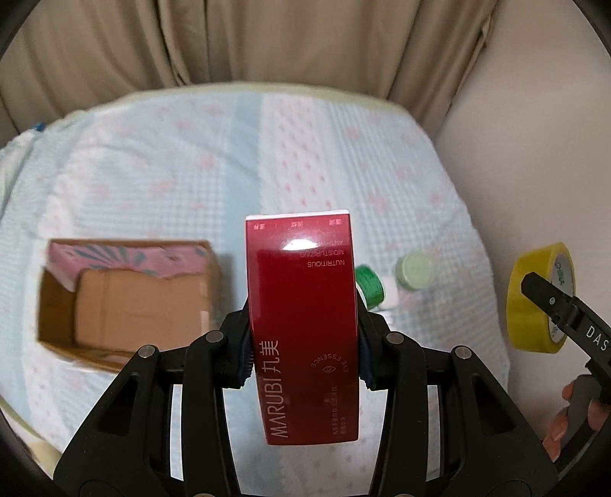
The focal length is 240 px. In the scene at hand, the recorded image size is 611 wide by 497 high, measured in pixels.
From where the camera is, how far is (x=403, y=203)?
1.613 ft

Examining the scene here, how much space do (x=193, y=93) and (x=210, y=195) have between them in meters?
0.423

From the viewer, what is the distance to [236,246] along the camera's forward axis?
37.9 centimetres

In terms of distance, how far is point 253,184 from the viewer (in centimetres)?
44.3

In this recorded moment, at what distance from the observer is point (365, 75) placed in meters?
0.646

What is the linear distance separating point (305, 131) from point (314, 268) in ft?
1.738

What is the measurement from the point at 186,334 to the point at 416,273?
0.373m

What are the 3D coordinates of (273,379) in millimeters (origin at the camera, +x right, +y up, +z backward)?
(-13, -57, -82)

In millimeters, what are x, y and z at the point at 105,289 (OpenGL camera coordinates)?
(-336, -87, -282)

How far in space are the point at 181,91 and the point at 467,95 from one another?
1.001m

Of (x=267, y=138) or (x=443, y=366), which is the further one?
(x=267, y=138)

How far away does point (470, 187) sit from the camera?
2.158ft

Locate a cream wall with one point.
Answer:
(535, 134)

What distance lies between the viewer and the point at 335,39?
0.530 meters

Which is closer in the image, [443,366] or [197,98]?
[443,366]

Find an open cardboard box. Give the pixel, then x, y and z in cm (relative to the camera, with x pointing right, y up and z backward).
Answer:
(126,298), at (-29.1, -9.9, -29.1)

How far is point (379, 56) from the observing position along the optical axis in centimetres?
57.9

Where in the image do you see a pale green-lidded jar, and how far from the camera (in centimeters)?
[414,272], 35.5 centimeters

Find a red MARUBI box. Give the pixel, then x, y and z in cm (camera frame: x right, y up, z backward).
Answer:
(302,306), at (-0.1, -2.6, -8.6)

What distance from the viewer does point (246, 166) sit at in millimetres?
461

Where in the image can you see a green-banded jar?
(369, 287)

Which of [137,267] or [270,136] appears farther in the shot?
[270,136]
